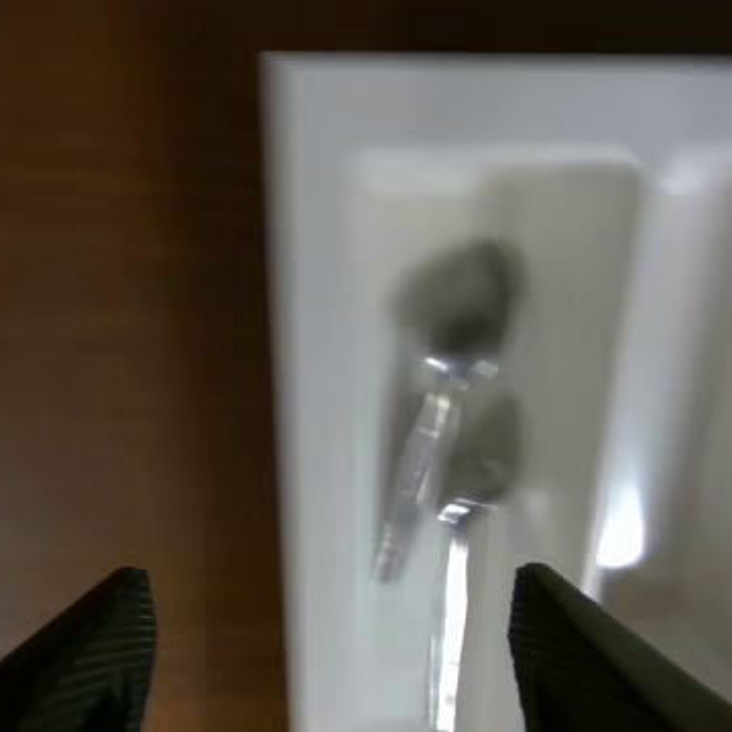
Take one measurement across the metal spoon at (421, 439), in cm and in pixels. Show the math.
Real size ≈ 12.8 cm
Edge pixels: (386, 579), (471, 246)
Size in the image = √((471 - 386)² + (579 - 246)²) = 344 px
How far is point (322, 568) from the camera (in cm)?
19.4
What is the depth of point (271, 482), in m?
0.24
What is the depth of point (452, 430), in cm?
23.5
